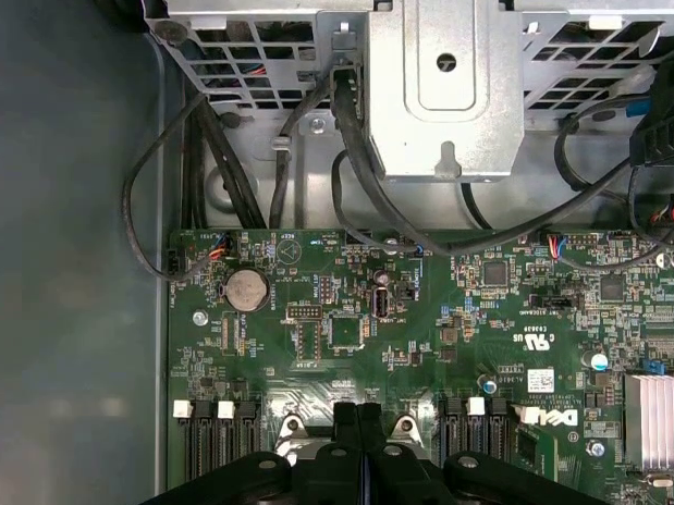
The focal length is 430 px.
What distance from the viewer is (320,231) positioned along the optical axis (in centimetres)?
21.5

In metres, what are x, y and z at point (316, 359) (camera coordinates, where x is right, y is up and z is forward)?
(-0.010, -0.053, 0.213)

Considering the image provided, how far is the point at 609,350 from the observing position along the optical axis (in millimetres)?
212

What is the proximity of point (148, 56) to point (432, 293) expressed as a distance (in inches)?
6.88

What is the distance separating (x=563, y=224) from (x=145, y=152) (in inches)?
8.11

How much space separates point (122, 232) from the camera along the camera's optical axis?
174 millimetres

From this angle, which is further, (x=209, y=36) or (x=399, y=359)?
(x=399, y=359)

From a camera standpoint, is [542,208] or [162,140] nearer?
[162,140]

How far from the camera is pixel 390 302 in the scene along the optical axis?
0.213 metres

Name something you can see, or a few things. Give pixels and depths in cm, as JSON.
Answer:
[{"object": "green motherboard", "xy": [424, 317], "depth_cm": 21.3}, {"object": "grey drive cage", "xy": [444, 76], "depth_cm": 13.5}]

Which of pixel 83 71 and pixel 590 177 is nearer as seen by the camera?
pixel 83 71

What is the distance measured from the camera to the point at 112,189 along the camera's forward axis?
0.545 feet

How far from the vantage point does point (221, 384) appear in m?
0.210

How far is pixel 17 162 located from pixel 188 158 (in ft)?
0.397

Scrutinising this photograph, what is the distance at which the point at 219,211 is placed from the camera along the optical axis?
9.12 inches

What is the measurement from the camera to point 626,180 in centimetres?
21.5

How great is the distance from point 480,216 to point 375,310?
0.234 ft

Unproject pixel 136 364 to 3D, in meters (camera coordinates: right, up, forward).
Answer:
(-0.087, -0.049, 0.186)
